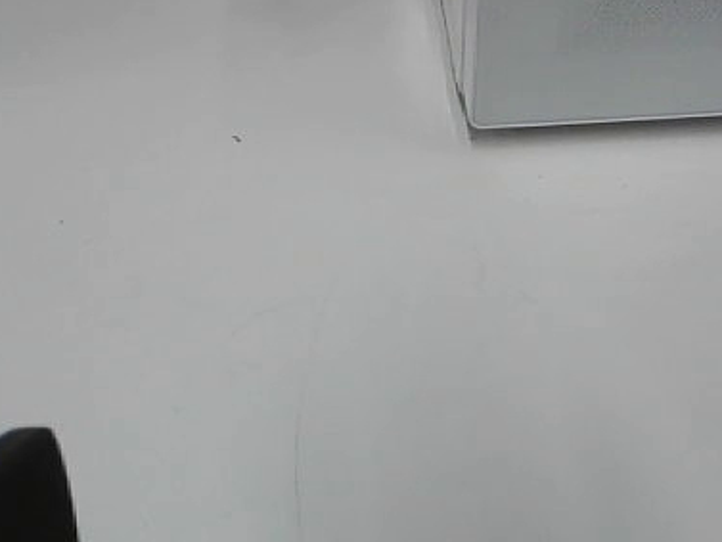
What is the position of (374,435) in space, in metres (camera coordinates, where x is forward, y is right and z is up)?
(0.415, 0.006, -0.073)

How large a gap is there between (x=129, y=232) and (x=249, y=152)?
8.3 cm

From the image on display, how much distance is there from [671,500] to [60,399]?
0.892ft

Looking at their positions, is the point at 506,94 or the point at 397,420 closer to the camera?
the point at 397,420

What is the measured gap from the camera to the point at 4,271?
1.613 feet

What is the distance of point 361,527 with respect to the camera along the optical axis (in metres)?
0.387

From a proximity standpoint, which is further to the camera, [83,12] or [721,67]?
[83,12]

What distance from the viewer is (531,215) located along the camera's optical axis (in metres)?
0.500

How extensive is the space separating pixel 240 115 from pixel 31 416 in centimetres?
21.6

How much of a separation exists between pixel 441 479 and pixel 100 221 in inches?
9.22

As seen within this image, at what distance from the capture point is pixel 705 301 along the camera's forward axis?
17.91 inches

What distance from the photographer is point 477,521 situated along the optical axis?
38.5cm

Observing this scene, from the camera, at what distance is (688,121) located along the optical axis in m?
0.544

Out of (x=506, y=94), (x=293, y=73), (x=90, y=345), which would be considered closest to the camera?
(x=90, y=345)

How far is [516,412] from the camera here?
16.50 inches

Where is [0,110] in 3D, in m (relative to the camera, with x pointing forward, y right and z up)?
(0.576, -0.207, 0.093)

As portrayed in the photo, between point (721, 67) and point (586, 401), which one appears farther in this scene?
point (721, 67)

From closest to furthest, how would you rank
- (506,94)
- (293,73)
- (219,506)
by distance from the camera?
(219,506)
(506,94)
(293,73)

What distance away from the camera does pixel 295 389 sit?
43.5cm

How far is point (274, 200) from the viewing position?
517mm

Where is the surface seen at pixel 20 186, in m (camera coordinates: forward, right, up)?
(0.533, -0.183, 0.045)

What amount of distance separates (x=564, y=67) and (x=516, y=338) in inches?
5.85
